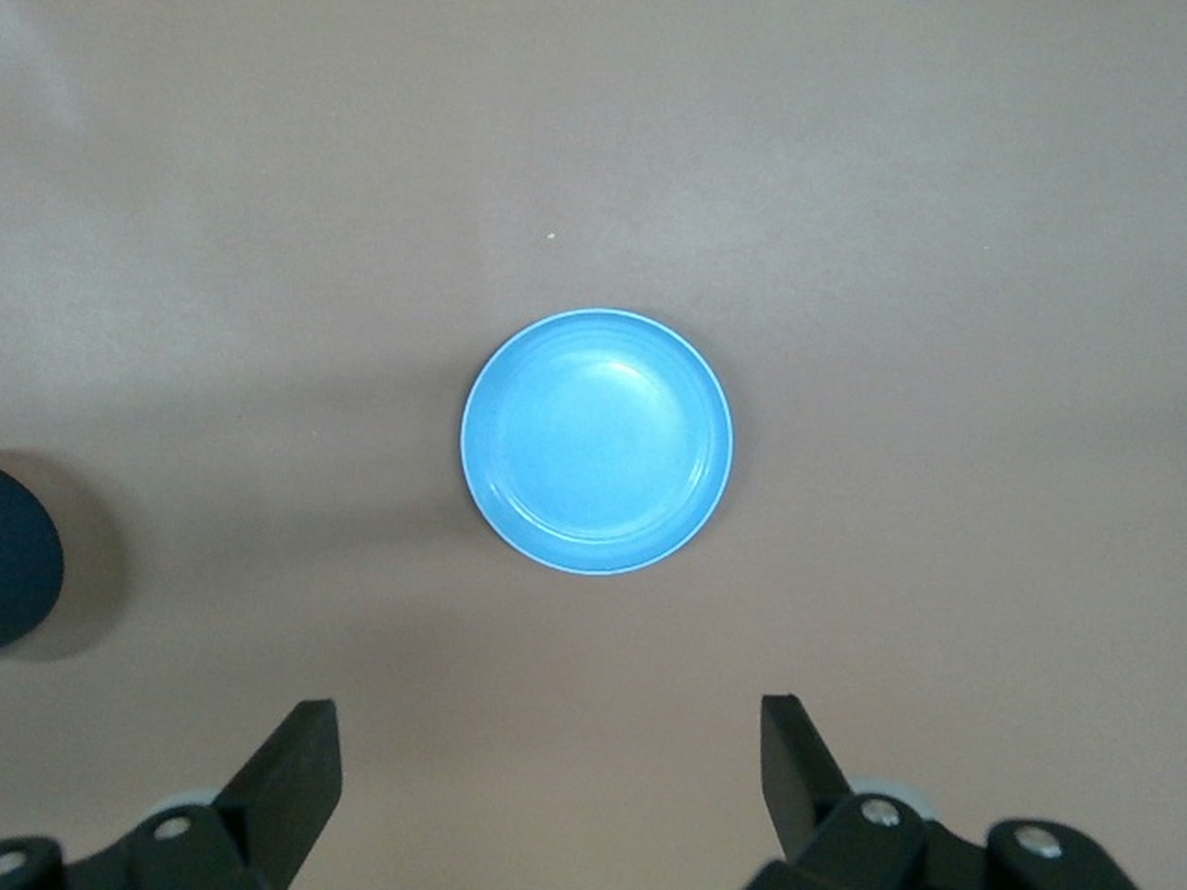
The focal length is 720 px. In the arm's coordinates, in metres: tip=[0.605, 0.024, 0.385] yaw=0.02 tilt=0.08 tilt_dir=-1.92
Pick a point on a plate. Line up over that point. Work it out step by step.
Plate: at (596, 421)
Spot straight below the gripper: (592, 432)
Error right in the picture ≈ 0.002 m
Error up in the picture ≈ 0.008 m
Picture right, in the arm's axes = (cos(yaw), sin(yaw)) = (cos(0.02), sin(0.02)) = (1.000, 0.020)
Picture up, in the arm's axes = (-sin(yaw), cos(yaw)) = (-0.020, 1.000)
Move = error right × picture right + error up × picture up = 0.002 × (1.000, 0.020) + 0.008 × (-0.020, 1.000) = (0.002, 0.008) m
Target = tip + move = (0.605, 0.024) + (0.002, 0.008) = (0.607, 0.032) m
Length of the move = √(0.002² + 0.008²) = 0.008 m
Lined up to begin with (within 0.02 m)? 0.008 < 0.02, so yes
